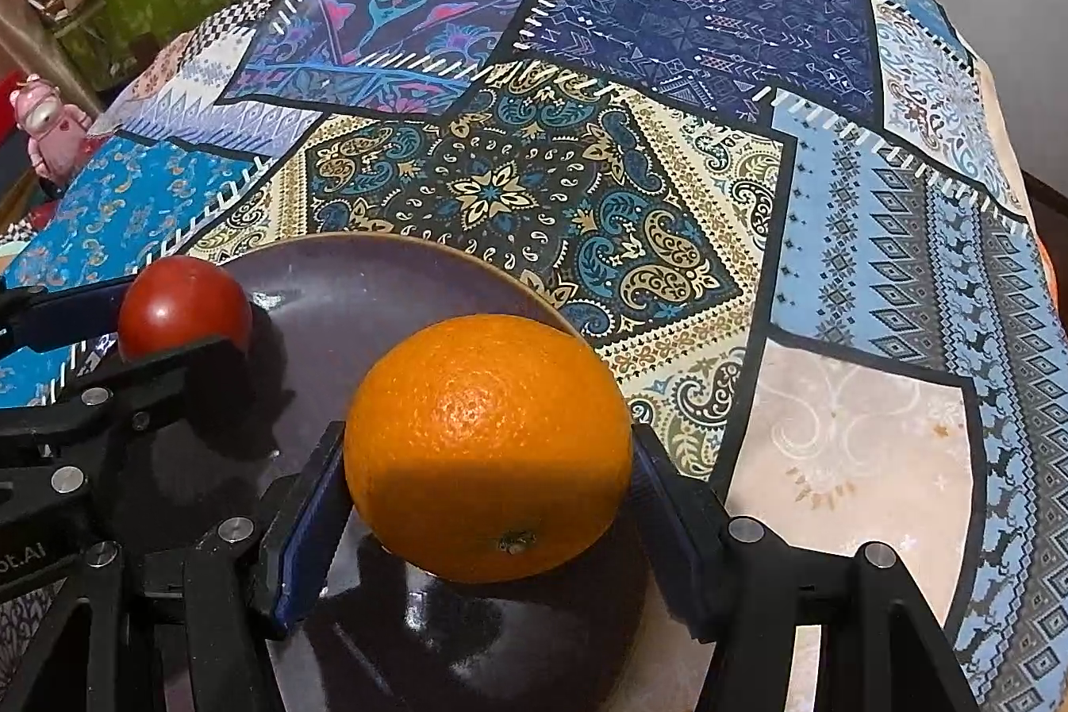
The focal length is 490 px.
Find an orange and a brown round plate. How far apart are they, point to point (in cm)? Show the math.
Orange: pixel (489, 444), depth: about 8.7 cm
Brown round plate: pixel (428, 695), depth: about 9.8 cm
Gap across the image: about 7.7 cm
Depth gap = 9.8 - 8.7 = 1.1 cm
Straight-line distance = sqrt(gap across the image^2 + depth gap^2) = sqrt(7.7^2 + 1.1^2) = 7.8 cm
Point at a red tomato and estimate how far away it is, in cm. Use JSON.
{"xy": [181, 301], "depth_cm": 12.3}
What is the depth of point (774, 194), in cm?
18.4
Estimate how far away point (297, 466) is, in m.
0.139
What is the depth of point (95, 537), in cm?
6.1
